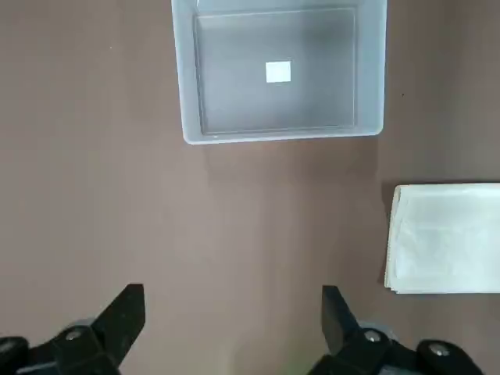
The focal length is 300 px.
the small white label breadth	4.4 centimetres
